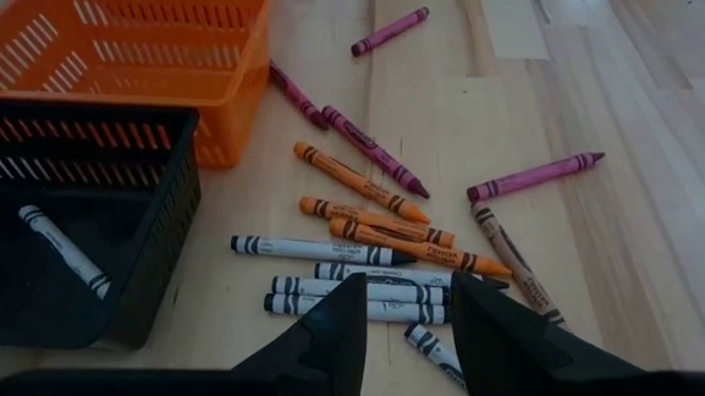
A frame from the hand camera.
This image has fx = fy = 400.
If the grey-white crayon seen at column 287, row 285 were stacked directly on top of the white crayon seen at column 81, row 264, which way would the grey-white crayon seen at column 287, row 285 have to shift sideways in the image: left or right? Answer: left
Is the white crayon seen at column 81, row 264's center x pixel coordinate greater than the grey-white crayon seen at column 287, row 285's? Answer: no
From the viewpoint of someone looking back toward the camera, is the orange tray seen at column 136, row 53 on their left or right? Answer: right
